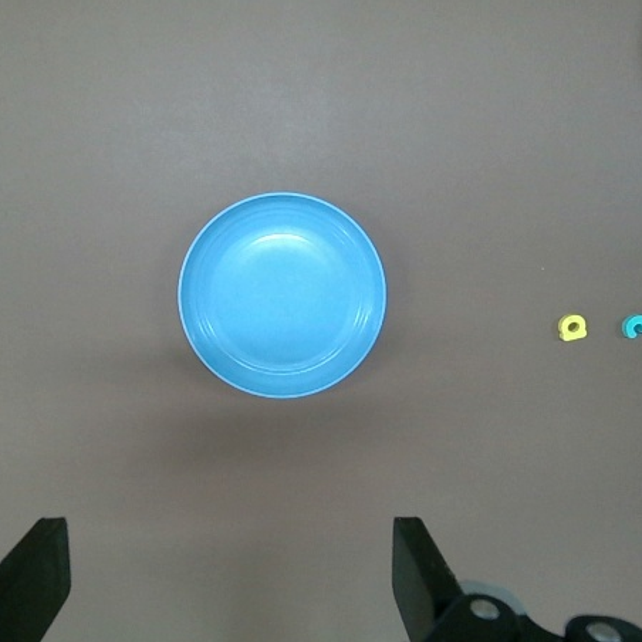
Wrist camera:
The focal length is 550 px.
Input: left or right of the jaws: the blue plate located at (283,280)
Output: Right
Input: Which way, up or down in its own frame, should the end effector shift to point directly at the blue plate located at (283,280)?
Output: Up
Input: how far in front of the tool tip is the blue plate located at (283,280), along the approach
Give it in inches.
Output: Roughly 15.0 inches
